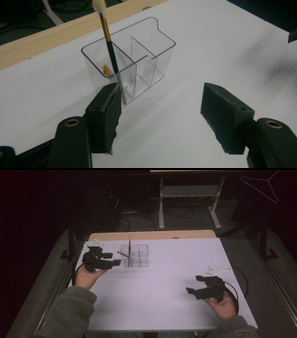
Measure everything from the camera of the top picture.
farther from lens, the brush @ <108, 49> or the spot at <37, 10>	spot at <37, 10>
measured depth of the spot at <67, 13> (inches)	56
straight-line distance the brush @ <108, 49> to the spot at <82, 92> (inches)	4
